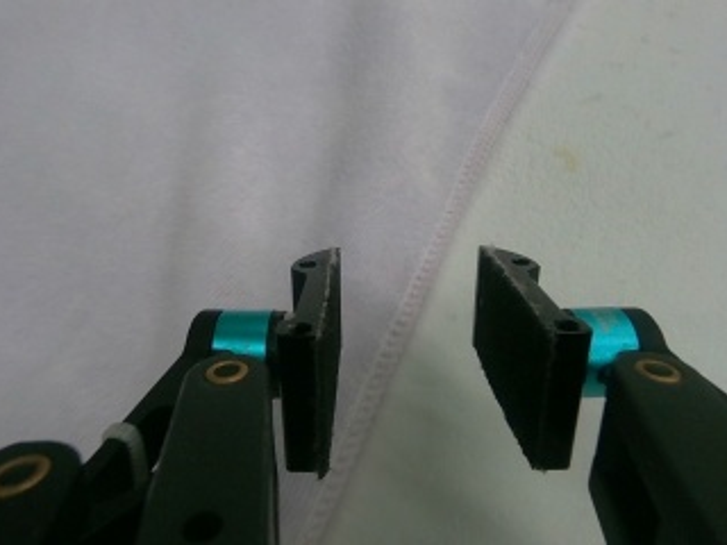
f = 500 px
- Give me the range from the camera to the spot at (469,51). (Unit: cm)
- roughly 18.8cm
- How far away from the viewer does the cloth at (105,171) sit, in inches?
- roughly 6.3in
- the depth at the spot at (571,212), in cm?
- roughly 14.8cm
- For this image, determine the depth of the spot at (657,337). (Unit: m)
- roughly 0.077m
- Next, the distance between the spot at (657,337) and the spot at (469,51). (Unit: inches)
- roughly 5.7in
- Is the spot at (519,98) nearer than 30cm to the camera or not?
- yes
